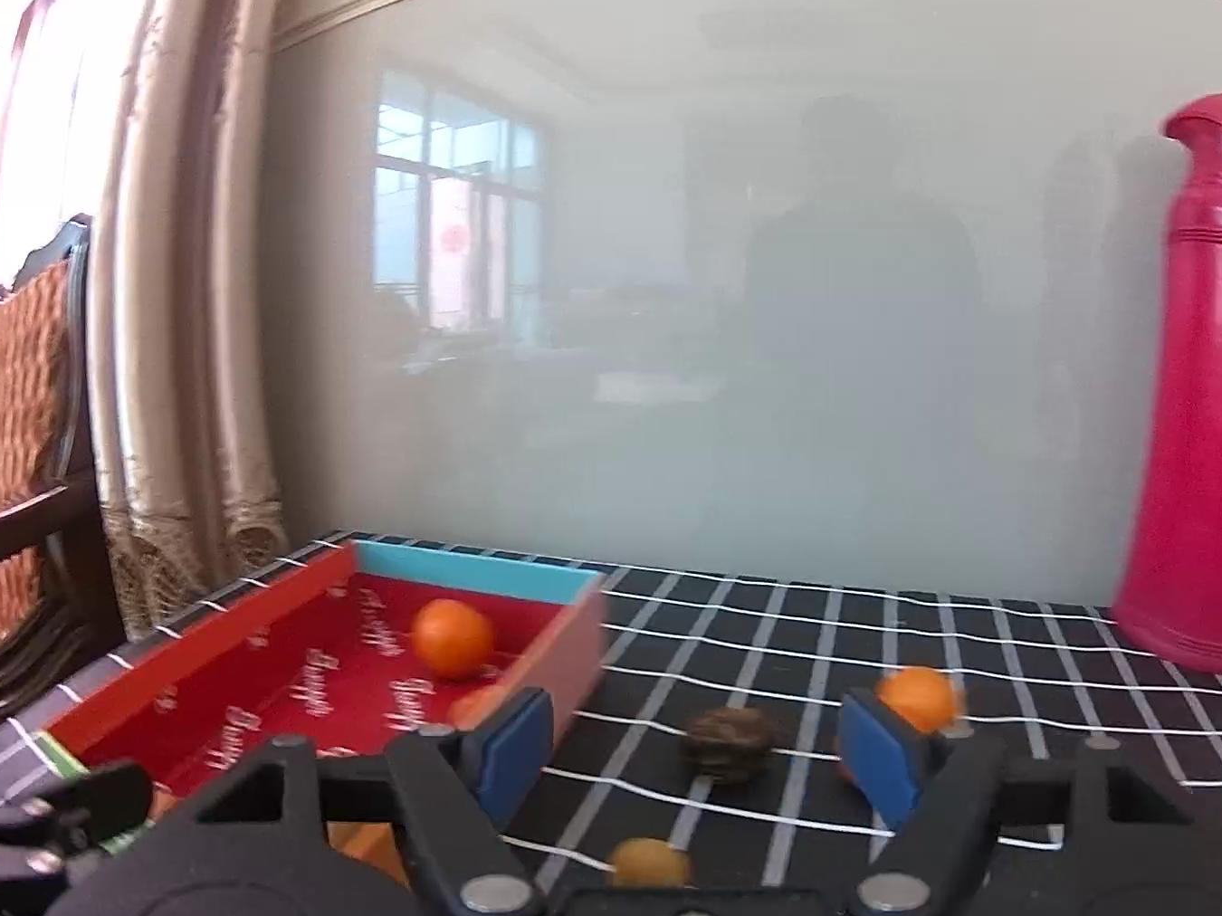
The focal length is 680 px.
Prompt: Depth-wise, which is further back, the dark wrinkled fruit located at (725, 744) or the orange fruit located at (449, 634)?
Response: the orange fruit

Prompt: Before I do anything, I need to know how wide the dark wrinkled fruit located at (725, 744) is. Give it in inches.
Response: 1.5 in

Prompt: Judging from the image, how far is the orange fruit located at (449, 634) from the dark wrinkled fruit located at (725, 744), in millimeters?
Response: 156 mm

